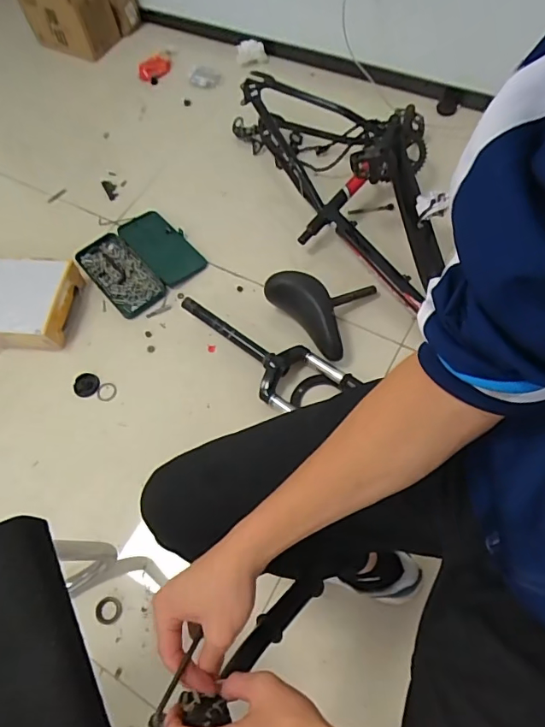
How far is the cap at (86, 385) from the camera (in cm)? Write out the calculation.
Opposite edges: (73, 385), (100, 385)
Actual size ≈ 5.9 cm
Apparent size = 100 - 73 = 27 px
Focal length ≈ 490 px
Distance from the camera = focal length · actual size / apparent size = 490 · 5.9 / 27 = 107.1 cm
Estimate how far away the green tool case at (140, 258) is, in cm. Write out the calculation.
Opposite edges: (101, 292), (183, 233)
Actual size ≈ 24.7 cm
Apparent size = √((183 - 101)² + (292 - 233)²) = 101 px
Distance from the camera = focal length · actual size / apparent size = 490 · 24.7 / 101 = 119.8 cm
